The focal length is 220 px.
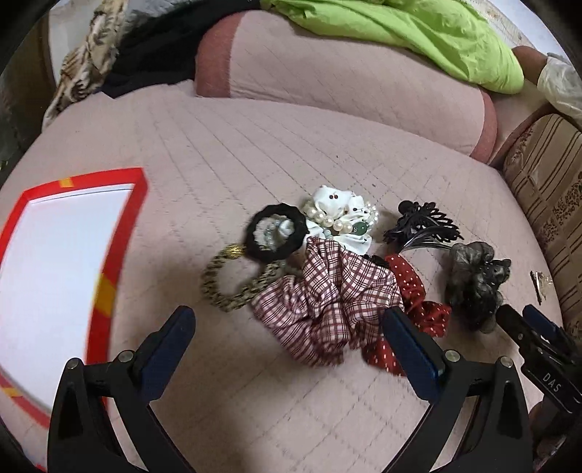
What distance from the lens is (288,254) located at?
0.536 ft

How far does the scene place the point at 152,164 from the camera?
0.762 ft

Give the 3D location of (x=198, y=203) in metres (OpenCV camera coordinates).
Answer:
(-0.090, -0.040, 0.208)

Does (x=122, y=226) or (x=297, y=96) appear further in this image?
(x=297, y=96)

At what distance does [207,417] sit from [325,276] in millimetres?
127

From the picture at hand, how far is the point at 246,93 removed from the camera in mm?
381

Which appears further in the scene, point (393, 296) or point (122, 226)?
point (122, 226)

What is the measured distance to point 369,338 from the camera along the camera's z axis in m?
0.12

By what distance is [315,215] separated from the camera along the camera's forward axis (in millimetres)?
191

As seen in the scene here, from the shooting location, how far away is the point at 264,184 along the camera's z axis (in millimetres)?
232

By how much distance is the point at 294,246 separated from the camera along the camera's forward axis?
0.17 meters

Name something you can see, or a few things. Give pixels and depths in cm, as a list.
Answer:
- red tray (120,233): 15.2 cm
- pink sofa (291,145): 27.9 cm
- plaid scrunchie (327,309): 13.0 cm

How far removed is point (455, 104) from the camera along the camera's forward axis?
336 mm

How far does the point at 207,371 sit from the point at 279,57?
0.49 meters

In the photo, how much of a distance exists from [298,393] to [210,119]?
371 millimetres

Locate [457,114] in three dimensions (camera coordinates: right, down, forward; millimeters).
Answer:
(394, -303, 350)

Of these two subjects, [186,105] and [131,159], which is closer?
[131,159]

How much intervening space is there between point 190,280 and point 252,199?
100 mm
